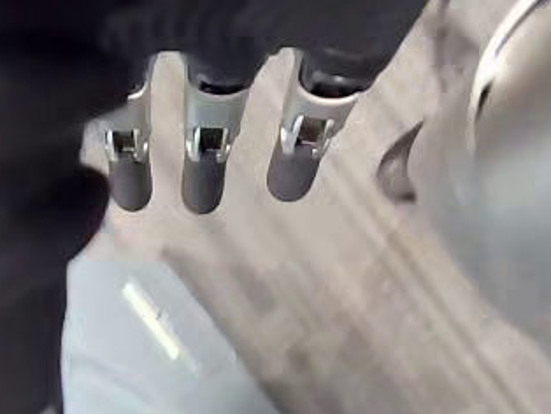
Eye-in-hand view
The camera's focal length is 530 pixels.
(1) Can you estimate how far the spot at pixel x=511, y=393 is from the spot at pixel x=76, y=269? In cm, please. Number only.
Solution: 46.2
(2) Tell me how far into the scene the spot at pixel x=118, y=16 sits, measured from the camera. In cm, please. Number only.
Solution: 5.7
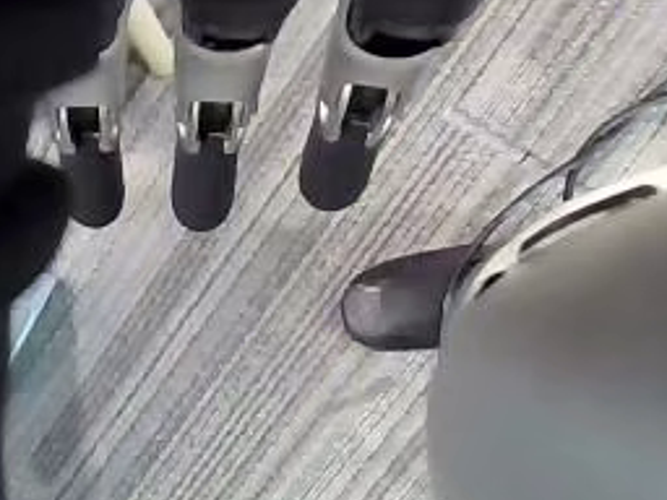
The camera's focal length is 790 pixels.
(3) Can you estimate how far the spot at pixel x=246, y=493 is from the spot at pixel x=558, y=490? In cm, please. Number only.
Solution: 49.8
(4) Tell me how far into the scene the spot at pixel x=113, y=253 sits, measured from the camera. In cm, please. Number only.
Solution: 62.9
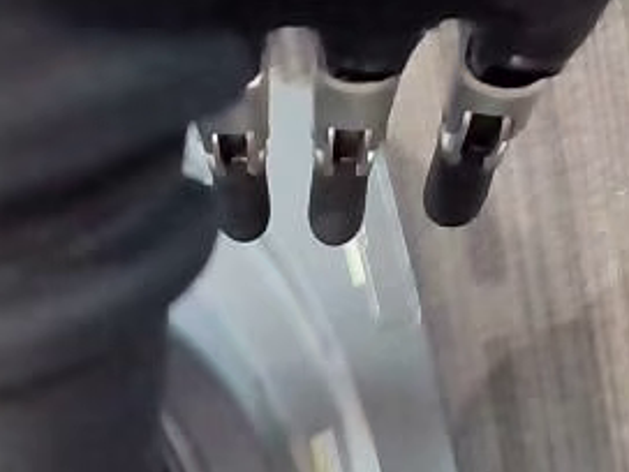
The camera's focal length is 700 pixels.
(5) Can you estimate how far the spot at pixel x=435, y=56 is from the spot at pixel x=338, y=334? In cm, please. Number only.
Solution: 29.9
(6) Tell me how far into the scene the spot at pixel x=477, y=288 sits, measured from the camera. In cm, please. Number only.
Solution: 60.9
